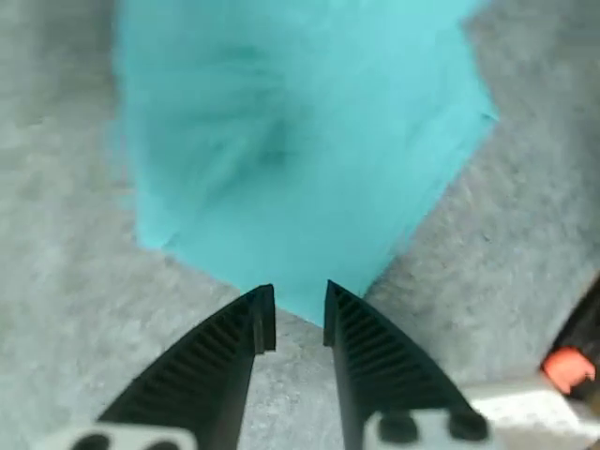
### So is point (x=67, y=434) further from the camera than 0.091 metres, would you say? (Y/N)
N.

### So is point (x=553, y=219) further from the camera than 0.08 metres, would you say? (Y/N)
Y.

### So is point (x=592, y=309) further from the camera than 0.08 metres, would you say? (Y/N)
Y.

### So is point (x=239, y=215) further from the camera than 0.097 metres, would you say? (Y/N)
Y.

